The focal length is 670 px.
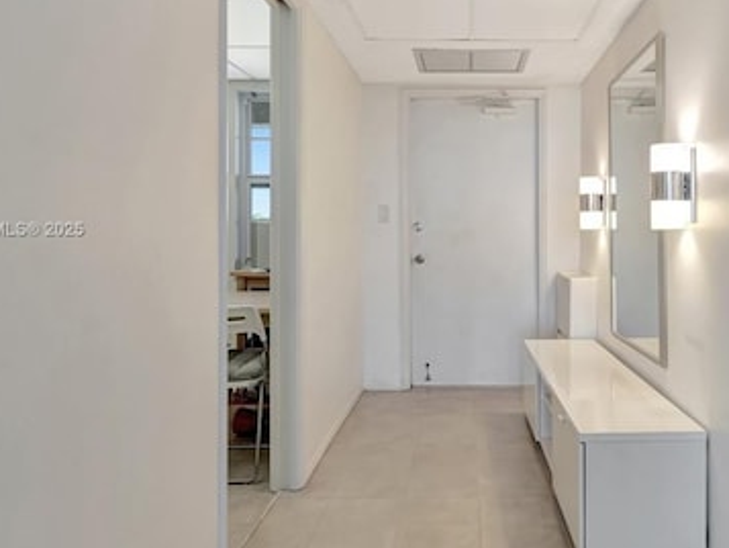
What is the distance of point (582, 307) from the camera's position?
4.27 metres

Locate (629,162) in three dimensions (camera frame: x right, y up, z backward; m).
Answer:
(1.38, 0.58, -3.32)

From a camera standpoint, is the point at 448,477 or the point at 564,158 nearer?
the point at 448,477

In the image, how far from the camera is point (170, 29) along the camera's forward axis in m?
1.85

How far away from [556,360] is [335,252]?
1.48m

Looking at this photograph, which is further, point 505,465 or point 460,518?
point 505,465

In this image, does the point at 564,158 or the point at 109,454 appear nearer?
the point at 109,454

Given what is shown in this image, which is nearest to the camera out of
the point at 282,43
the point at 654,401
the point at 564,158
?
the point at 654,401

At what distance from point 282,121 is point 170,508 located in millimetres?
1901

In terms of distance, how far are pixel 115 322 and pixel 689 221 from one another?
193 centimetres

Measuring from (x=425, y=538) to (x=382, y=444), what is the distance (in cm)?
127

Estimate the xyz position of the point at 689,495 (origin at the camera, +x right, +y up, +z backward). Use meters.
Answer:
(1.14, -0.78, -2.26)

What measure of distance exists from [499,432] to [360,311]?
4.94ft

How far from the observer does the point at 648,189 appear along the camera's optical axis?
289 cm

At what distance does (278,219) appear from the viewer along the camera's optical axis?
3.30 metres

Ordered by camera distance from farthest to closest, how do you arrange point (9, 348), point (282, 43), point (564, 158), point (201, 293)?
1. point (564, 158)
2. point (282, 43)
3. point (201, 293)
4. point (9, 348)

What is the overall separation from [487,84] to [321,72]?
67.0 inches

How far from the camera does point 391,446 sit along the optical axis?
3.94 metres

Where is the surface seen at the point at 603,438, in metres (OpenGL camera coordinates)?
(0.83, -0.57, -2.27)

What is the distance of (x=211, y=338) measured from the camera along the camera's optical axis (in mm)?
2201

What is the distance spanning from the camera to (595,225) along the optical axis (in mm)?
4133

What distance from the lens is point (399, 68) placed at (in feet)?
15.0

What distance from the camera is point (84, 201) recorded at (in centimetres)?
149
